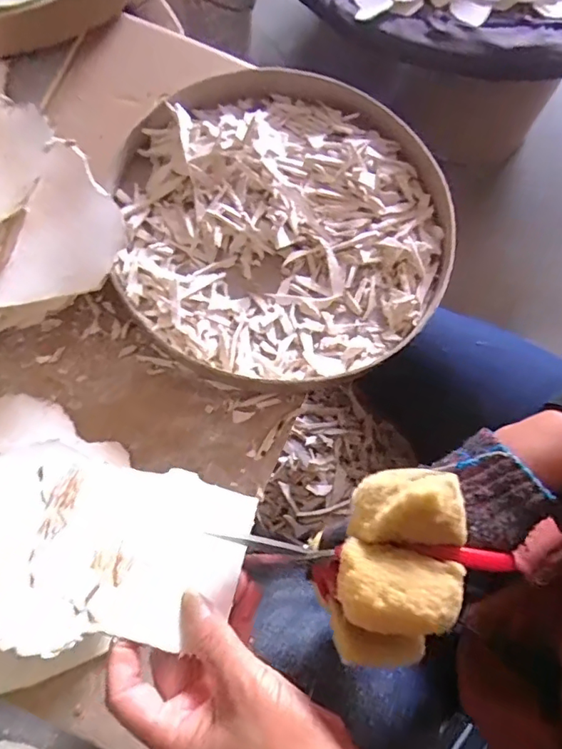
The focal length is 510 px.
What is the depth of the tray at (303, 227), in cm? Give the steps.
Endpoints: (112, 268), (453, 266)
Physical size ≈ 30.8 cm
Size in pixels = √((453 − 112)² + (268 − 266)²) = 341 px
Depth = focal length × physical size / size in pixels = 510 × 30.8 / 341 = 46.1 cm
